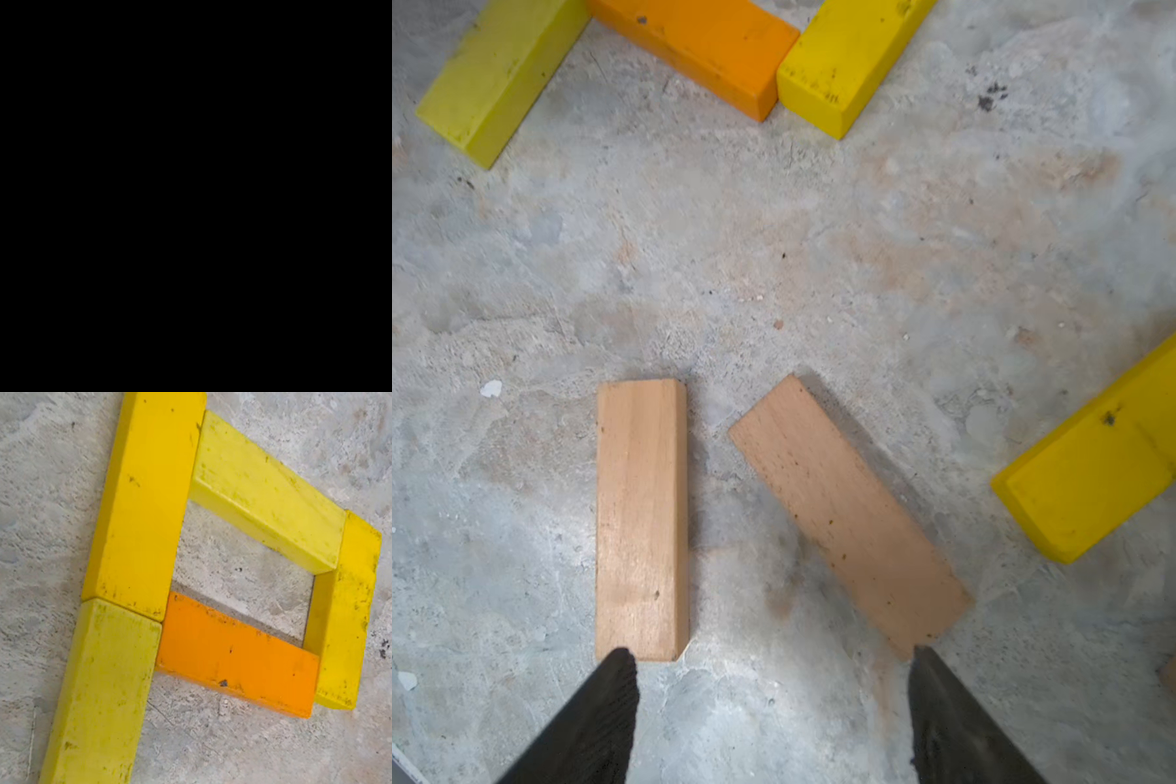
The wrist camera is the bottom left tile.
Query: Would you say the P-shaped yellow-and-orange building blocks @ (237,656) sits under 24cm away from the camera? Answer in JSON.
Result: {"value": true}
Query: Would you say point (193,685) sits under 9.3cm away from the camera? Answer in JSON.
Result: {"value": false}
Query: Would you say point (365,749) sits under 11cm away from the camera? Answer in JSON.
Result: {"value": false}
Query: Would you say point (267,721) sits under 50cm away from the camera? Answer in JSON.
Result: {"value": true}
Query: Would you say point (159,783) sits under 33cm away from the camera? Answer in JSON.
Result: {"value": true}
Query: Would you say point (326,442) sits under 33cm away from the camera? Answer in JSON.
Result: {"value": true}
